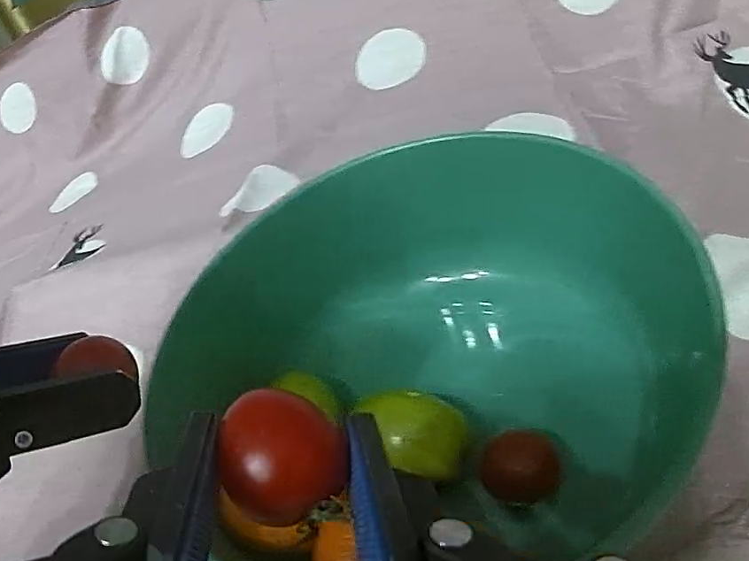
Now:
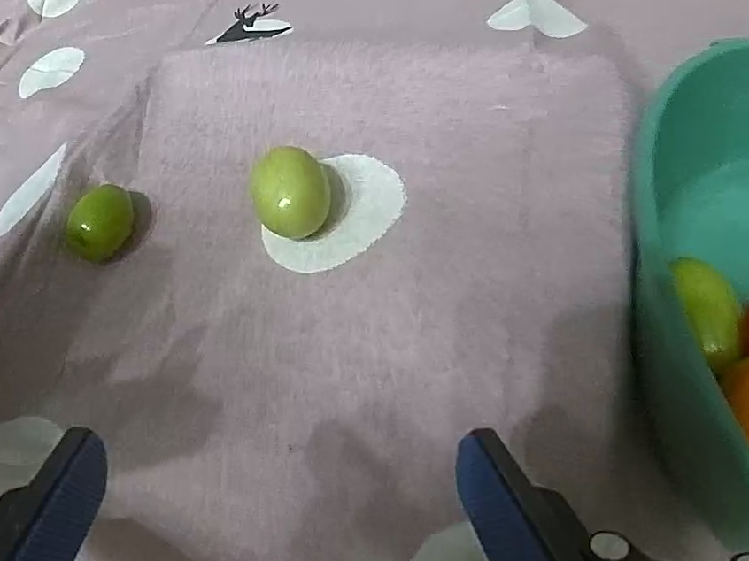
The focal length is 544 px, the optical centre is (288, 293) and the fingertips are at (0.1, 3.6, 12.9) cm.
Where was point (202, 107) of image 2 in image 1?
[34, 326]
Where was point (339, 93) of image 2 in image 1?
[113, 299]
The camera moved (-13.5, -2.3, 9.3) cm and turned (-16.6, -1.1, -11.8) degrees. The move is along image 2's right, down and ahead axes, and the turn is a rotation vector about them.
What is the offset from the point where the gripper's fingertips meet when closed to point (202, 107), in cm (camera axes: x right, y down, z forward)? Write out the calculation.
Match in image 1: (34, 326)
Lens distortion: too large to triangulate
Depth by eye ~ 30.7 cm
Right of the camera ~ -5.1 cm
Down from the camera ~ -11.1 cm
From the fingertips = (right, down, depth) - fingertips = (-5.1, -11.1, 30.7) - (0.1, 3.6, 12.9) = (-5.2, -14.7, 17.8) cm
Between the fingers? no
